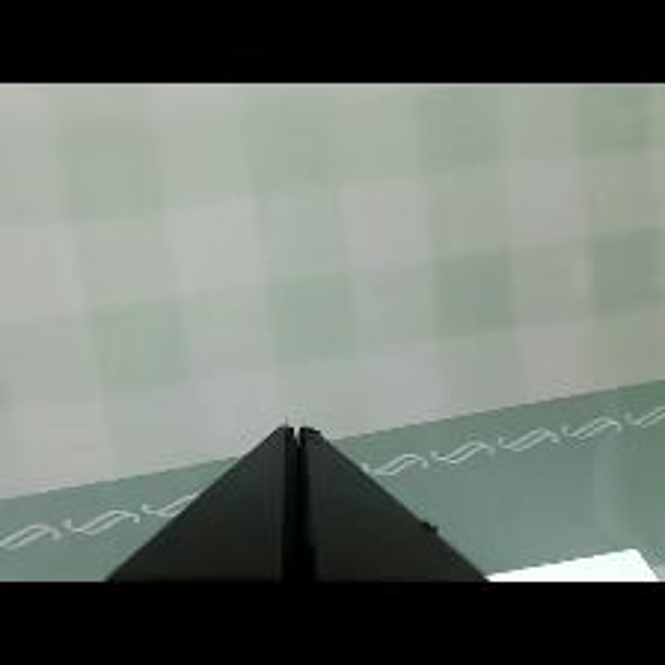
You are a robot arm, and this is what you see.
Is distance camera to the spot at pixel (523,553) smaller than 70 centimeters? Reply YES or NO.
YES
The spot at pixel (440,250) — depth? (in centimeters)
33.7 centimeters
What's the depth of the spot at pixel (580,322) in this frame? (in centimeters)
35.3 centimeters
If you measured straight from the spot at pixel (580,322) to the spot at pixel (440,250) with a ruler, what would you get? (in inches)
3.2 inches
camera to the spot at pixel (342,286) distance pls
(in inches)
13.0 inches
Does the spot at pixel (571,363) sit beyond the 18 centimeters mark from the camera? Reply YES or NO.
YES
